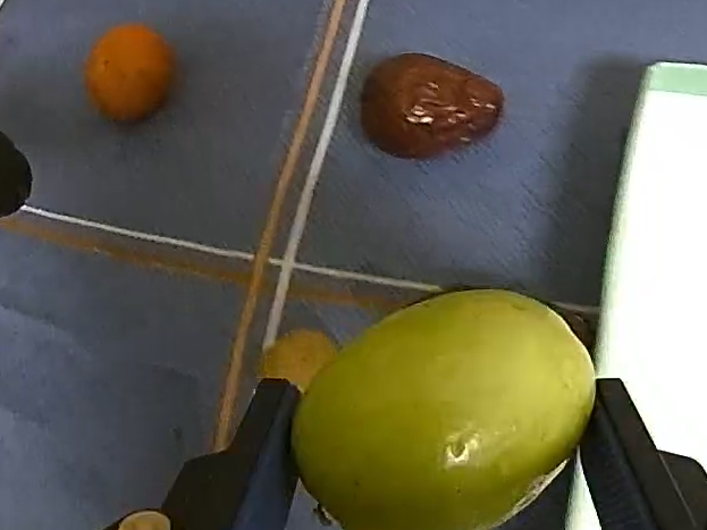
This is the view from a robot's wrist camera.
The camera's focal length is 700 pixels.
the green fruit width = 47 mm
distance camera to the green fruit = 91 mm
